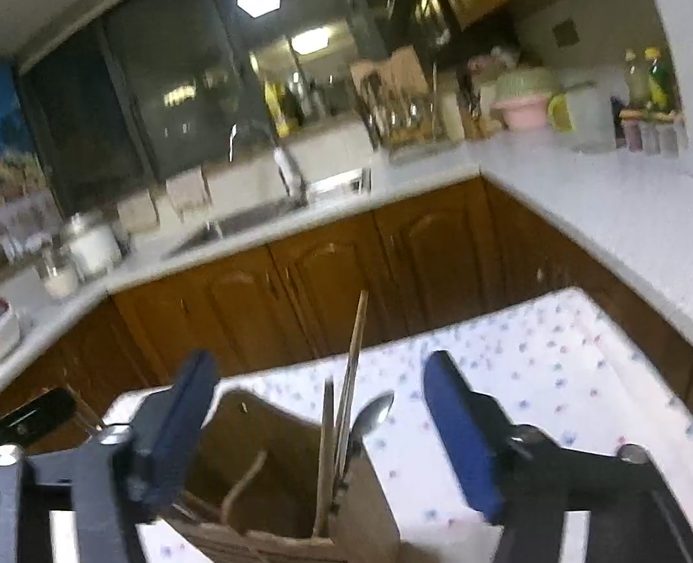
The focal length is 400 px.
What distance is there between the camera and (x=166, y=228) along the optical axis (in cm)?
178.6

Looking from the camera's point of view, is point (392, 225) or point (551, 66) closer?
point (392, 225)

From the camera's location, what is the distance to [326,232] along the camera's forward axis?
1211 millimetres

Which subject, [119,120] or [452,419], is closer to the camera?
[452,419]

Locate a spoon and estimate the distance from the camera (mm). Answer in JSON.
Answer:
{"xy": [372, 417], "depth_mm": 217}

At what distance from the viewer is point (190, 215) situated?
1.750 metres

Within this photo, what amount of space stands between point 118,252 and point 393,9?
1.701 meters

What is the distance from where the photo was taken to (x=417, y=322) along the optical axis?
4.357 feet

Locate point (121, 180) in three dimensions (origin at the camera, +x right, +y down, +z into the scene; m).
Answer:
(-1.206, -0.533, 1.865)

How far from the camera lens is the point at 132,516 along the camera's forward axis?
5.9cm

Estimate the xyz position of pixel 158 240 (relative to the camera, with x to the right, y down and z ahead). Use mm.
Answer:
(-891, -184, 1748)

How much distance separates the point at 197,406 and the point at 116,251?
1.857m

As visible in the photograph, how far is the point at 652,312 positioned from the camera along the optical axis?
37.0cm

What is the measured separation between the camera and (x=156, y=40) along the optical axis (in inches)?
62.15

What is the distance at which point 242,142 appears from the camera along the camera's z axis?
1665 mm

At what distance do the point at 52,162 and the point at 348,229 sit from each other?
1.891 m

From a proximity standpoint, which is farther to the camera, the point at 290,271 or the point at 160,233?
the point at 160,233

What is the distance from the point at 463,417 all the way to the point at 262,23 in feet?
6.372
